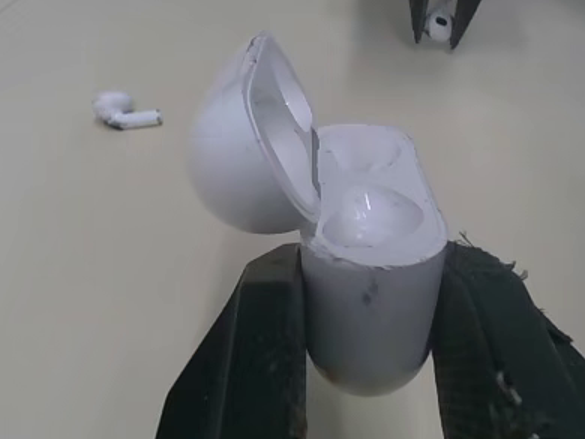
* **camera range to the spot at pixel (293, 393):** 6.4 centimetres.
* **the spot at pixel (555, 11) distance from lens:** 33.8 centimetres.
* **the spot at pixel (314, 137) vs the spot at pixel (464, 307) nearer:** The spot at pixel (464, 307).
